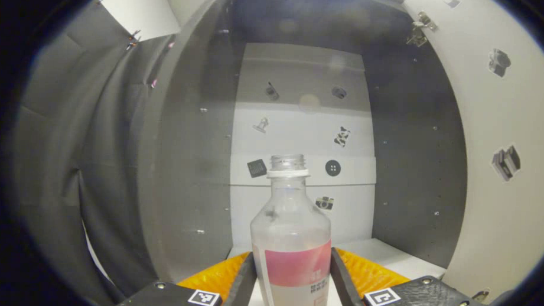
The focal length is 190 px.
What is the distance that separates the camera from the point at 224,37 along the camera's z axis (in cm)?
25.3

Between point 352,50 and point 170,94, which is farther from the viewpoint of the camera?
point 352,50

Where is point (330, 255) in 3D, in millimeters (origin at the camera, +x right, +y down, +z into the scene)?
(39, 83, 111)

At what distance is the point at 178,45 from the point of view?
131 mm

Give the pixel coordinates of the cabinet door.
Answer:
(507,119)

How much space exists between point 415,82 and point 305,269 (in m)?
0.401

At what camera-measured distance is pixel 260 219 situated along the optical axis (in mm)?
118

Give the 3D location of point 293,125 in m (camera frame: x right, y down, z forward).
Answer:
(0.051, -0.077, 0.456)

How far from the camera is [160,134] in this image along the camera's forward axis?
126 millimetres

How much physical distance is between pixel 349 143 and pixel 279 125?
186 mm

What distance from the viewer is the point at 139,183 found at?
11.2cm

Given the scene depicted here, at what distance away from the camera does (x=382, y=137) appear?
413 mm

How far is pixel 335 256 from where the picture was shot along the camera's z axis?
11.2 centimetres

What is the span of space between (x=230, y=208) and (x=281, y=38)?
1.787ft

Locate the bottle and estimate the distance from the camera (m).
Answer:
[291, 248], 0.099 m

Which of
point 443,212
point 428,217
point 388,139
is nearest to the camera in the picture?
point 443,212

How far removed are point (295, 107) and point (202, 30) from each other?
1.111 feet

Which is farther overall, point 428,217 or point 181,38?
point 428,217

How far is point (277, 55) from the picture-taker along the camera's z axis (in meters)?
0.494
